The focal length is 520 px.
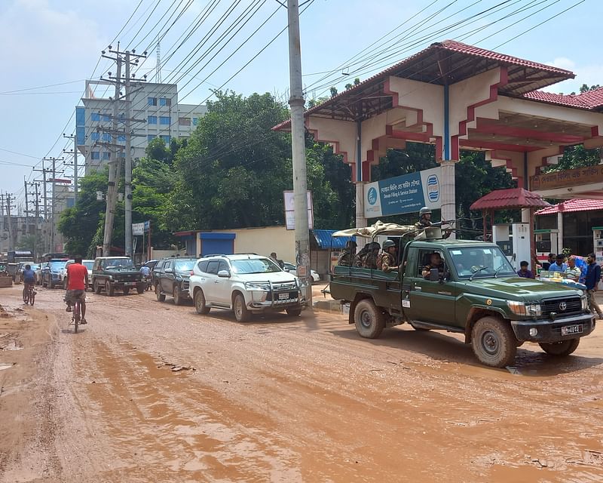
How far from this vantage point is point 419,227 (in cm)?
1062

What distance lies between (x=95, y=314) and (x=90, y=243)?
3721cm

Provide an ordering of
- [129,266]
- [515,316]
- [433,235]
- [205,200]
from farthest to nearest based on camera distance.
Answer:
1. [205,200]
2. [129,266]
3. [433,235]
4. [515,316]

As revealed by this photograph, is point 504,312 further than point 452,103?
No

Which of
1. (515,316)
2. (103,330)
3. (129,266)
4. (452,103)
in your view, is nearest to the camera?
(515,316)

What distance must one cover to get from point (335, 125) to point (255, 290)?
8792 mm

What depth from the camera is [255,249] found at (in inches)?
1233

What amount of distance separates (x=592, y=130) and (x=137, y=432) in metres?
19.3

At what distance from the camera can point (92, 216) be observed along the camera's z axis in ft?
165

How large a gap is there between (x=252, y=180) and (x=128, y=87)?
1070cm

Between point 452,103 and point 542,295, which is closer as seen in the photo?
point 542,295

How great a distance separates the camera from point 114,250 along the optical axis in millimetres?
47094

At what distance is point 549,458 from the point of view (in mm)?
4402

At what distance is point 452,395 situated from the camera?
640 centimetres

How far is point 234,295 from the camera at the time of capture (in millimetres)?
14344

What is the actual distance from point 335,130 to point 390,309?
11228mm

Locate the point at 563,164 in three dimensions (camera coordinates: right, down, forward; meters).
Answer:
(15.58, -4.55, 30.83)

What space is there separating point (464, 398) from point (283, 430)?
2.39 m

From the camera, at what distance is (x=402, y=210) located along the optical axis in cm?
1762

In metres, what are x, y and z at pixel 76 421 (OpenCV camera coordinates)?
(-2.45, 1.96, 5.65)

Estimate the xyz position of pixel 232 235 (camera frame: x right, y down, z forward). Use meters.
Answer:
(-4.29, -0.40, 32.25)

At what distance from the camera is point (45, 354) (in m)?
9.74

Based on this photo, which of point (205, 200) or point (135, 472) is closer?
point (135, 472)
